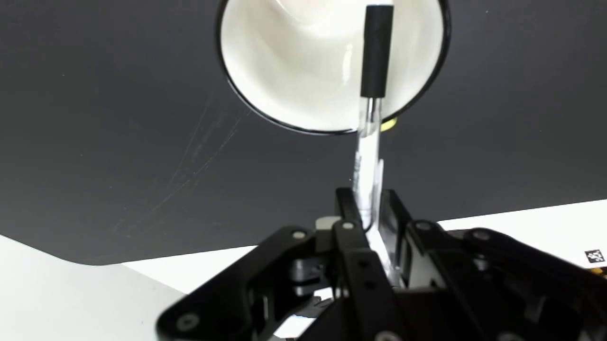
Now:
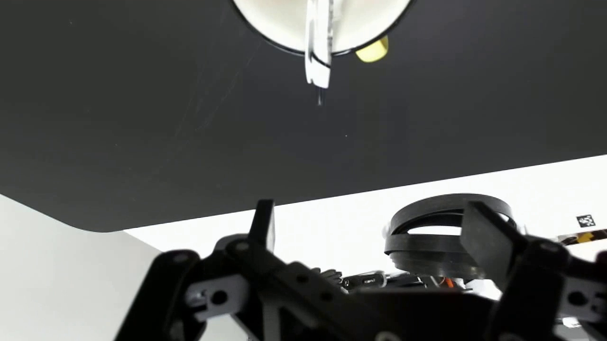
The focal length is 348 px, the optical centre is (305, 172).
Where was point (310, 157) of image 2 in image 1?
[311, 199]
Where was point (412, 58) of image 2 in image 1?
[418, 111]
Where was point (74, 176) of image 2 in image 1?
[68, 216]
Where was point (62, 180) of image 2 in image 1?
[55, 219]
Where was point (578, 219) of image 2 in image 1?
[587, 253]
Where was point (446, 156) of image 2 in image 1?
[452, 198]
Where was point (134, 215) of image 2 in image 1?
[129, 251]
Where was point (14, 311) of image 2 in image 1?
out of view
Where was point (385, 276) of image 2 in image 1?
hidden
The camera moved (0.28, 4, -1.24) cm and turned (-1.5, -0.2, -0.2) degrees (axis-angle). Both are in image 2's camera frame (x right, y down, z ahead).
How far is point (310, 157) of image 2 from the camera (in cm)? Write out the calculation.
In image 1: (311, 199)
Lens distortion: small
Without the rotation = (311, 199) rotated by (1.5, 0.2, 0.2) degrees = (312, 190)
Shift in y = 190 - 157 = 33 px
Pixels from centre = 190 - 172 = 18 px
Depth = (focal length * move down - pixels from centre * move ahead) / shift = (348 * 4 - 18 * (-1.24)) / 33 = (1392 - (-22.32)) / 33 = 1414.32 / 33 = 42.9 cm
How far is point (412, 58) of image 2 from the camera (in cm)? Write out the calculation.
In image 1: (418, 111)
Lens distortion: small
Without the rotation = (418, 111) rotated by (1.5, 0.2, 0.2) degrees = (420, 102)
Shift in y = 102 - 58 = 44 px
Pixels from centre = 102 - 172 = -70 px
Depth = (focal length * move down - pixels from centre * move ahead) / shift = (348 * 4 - (-70) * (-1.24)) / 44 = (1392 - 86.8) / 44 = 1305.2 / 44 = 29.7 cm
